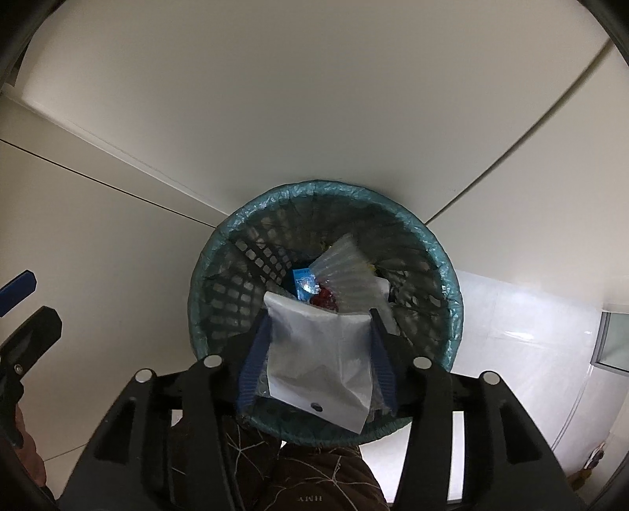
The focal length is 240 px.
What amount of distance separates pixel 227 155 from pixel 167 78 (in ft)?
0.31

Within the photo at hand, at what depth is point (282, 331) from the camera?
0.387 feet

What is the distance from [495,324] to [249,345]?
725 mm

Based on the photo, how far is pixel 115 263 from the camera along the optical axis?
30.6 centimetres

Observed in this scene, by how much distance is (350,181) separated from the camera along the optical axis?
16.5 centimetres

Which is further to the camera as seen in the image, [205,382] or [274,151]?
[274,151]

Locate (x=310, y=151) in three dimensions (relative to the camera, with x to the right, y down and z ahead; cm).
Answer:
(-0.6, -6.3, 13.7)

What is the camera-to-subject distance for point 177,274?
492 mm

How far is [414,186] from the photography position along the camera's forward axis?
0.14 meters

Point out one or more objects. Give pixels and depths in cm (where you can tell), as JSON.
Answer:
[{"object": "flat white plastic pouch", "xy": [319, 362], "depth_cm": 11.5}, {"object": "round mesh trash basket", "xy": [220, 275]}]

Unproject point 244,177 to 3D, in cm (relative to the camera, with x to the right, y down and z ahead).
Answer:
(-7.3, -7.5, 21.7)

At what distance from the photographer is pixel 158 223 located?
15.41 inches

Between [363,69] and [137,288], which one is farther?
[137,288]

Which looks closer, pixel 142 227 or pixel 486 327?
pixel 142 227

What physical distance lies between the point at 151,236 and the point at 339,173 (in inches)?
15.92

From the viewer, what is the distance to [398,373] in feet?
0.25

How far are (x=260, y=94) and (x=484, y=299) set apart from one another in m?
0.69

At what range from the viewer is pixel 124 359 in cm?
34.2
